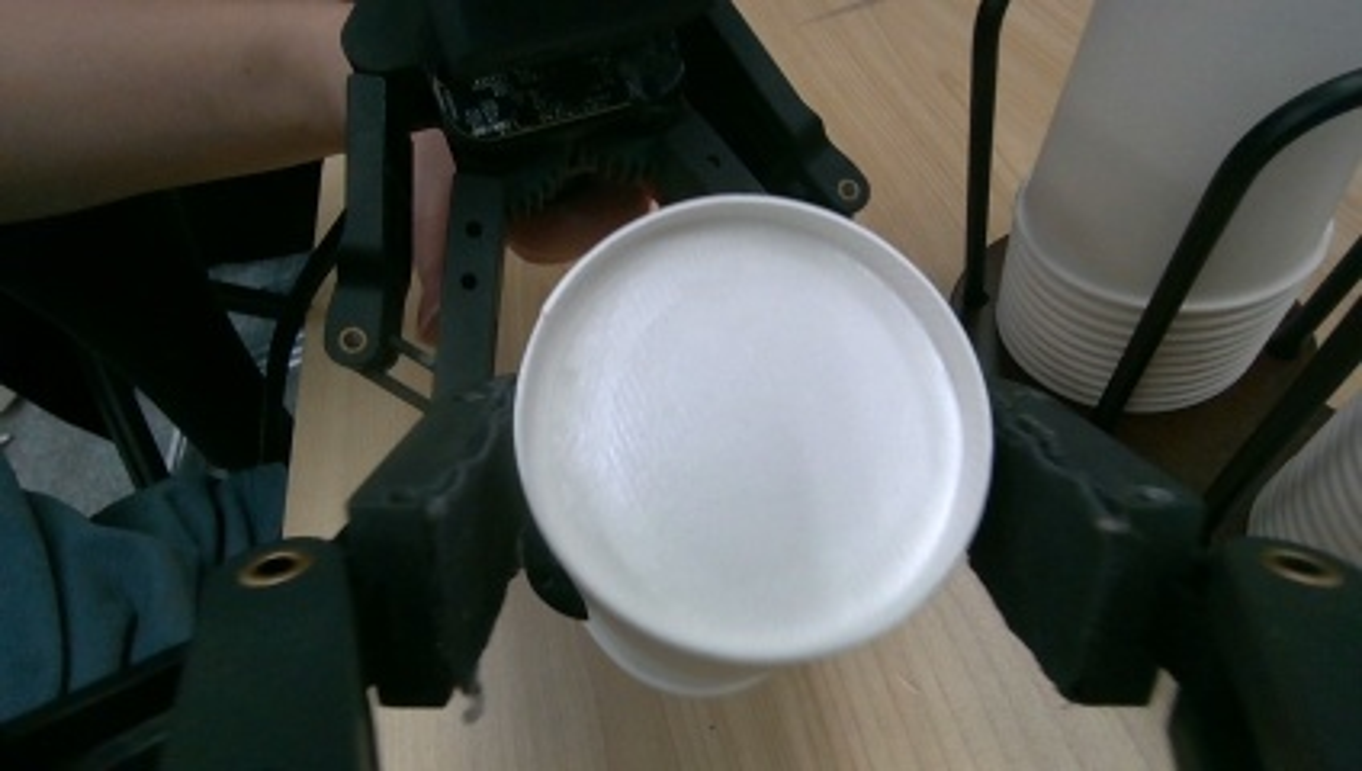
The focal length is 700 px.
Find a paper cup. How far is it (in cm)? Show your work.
Position in the image: (753, 428)
Endpoints: (647, 216), (854, 644)
Span in the image = √((854 − 647)² + (644 − 216)²) = 475 px
Real span ≈ 5.2 cm
Distance = focal length × real span ÷ span in the image = 700 × 5.2 ÷ 475 = 7.7 cm
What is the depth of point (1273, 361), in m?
0.213
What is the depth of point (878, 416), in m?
0.078
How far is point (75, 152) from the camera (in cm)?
23.6
